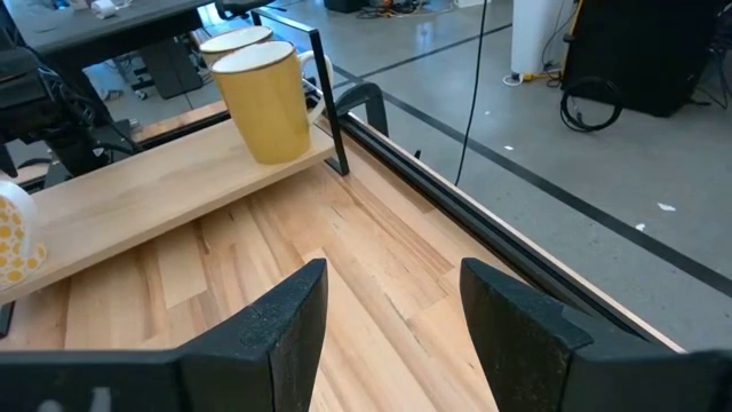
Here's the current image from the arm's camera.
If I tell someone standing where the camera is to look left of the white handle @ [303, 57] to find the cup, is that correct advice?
yes

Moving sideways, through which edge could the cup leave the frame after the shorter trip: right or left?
left

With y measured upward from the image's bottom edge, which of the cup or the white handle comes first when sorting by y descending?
the white handle

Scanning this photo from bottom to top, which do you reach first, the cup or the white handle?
the cup

